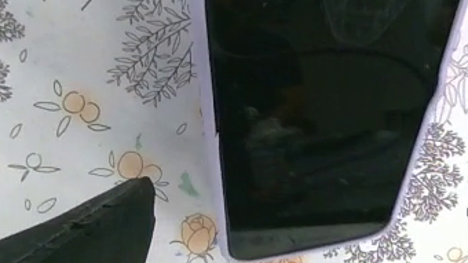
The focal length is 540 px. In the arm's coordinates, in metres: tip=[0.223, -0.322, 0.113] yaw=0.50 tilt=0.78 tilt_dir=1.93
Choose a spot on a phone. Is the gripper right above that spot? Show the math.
Phone: pixel (314, 119)
Where the gripper would land: (296, 172)
Offset right in the image ≈ 0.003 m
Offset up in the image ≈ 0.019 m
Image right, in the arm's axes = (cos(yaw), sin(yaw)) = (cos(0.50), sin(0.50)) = (0.878, 0.479)
Image up, in the arm's axes = (-sin(yaw), cos(yaw)) = (-0.479, 0.878)
Move = offset right × image right + offset up × image up = 0.003 × (0.878, 0.479) + 0.019 × (-0.479, 0.878) = (-0.006, 0.018) m
Target = tip + move = (0.223, -0.322) + (-0.006, 0.018) = (0.217, -0.304) m
Length of the move = √((-0.006)² + 0.018²) = 0.019 m
Lined up (within 0.02 m)? 0.019 < 0.02, so yes
